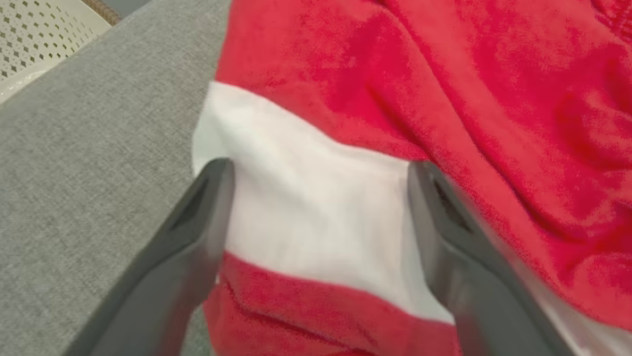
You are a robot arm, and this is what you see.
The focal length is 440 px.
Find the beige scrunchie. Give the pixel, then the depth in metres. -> I can't see the beige scrunchie here.
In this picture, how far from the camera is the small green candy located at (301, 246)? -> I can't find the small green candy in this picture.
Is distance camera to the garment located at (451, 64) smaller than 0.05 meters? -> No
